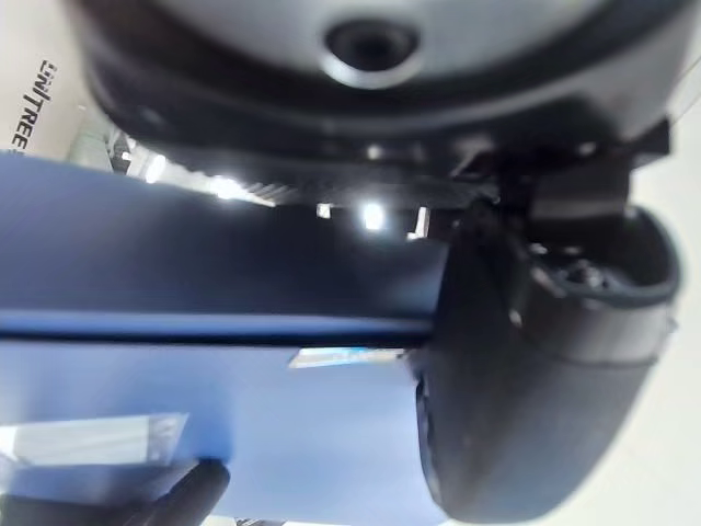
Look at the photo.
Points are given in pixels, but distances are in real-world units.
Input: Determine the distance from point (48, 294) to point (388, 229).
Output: The distance is about 9 cm.
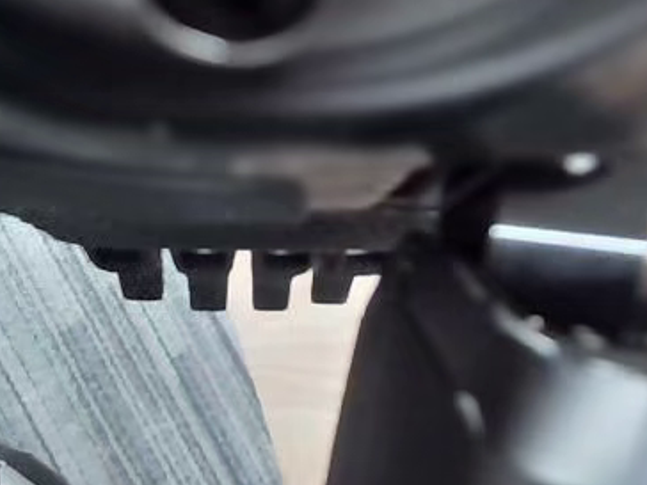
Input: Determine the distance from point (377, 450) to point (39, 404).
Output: The distance is about 46 cm.
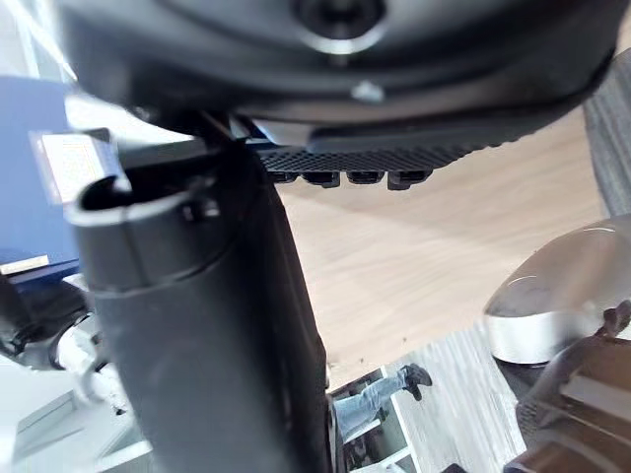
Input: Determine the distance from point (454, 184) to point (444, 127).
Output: The distance is about 58 cm.
